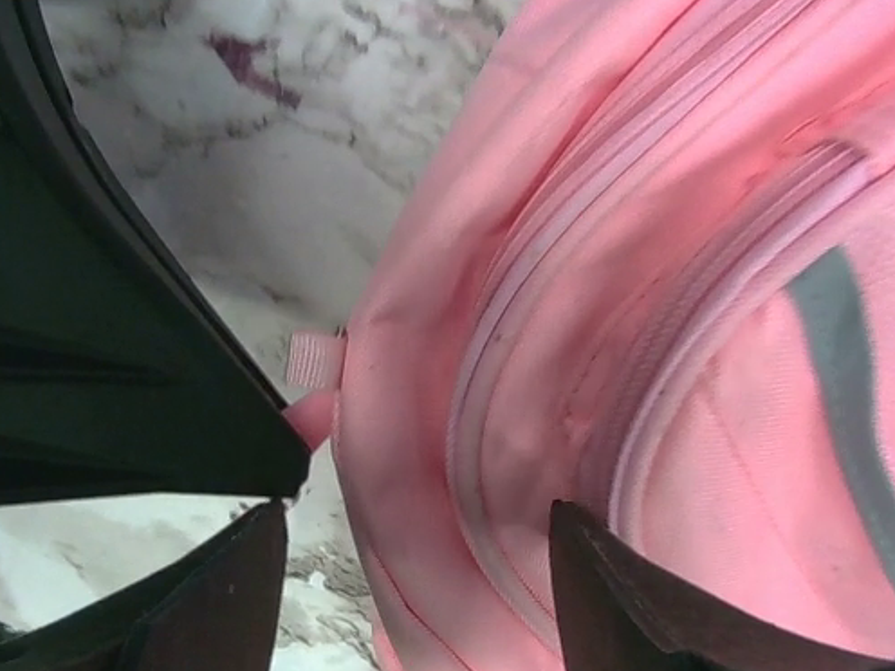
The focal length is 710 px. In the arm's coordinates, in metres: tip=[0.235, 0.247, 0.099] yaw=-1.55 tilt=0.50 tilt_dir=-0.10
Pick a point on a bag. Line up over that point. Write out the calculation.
Bag: at (693, 289)
Where the gripper would land: (416, 506)
Gap right in the image ≈ 0.052 m
Gap up in the image ≈ 0.048 m
Image right, in the arm's axes = (cos(yaw), sin(yaw)) = (cos(-1.55), sin(-1.55)) = (0.021, -1.000)
Image up, in the arm's axes = (-sin(yaw), cos(yaw)) = (1.000, 0.021)
Move = gap right * image right + gap up * image up = 0.052 * (0.021, -1.000) + 0.048 * (1.000, 0.021) = (0.049, -0.051) m
Goal = tip + move = (0.235, 0.247) + (0.049, -0.051) = (0.284, 0.196) m
Distance to move = sqrt(0.049^2 + (-0.051)^2) = 0.071 m
Lined up to begin with (within 0.02 m)? 0.071 >= 0.02, so no
